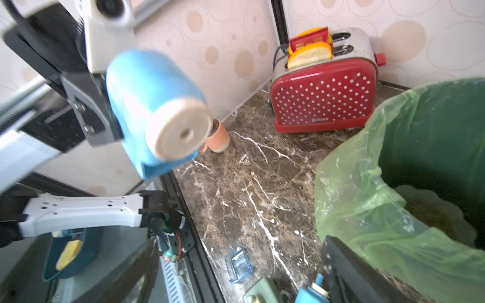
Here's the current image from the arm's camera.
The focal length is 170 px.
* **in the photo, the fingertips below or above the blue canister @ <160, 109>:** below
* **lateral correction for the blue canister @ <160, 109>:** left
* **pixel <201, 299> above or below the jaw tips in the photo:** below
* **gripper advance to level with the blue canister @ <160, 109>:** 3.9 centimeters
